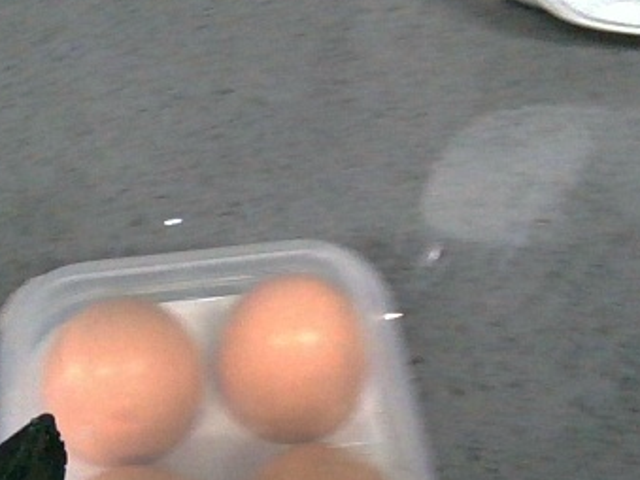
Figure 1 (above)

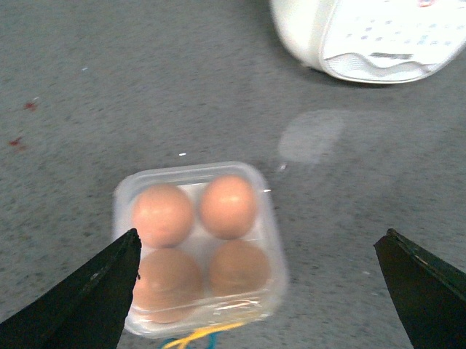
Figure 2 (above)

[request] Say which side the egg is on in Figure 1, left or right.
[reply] left
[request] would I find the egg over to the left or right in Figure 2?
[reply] left
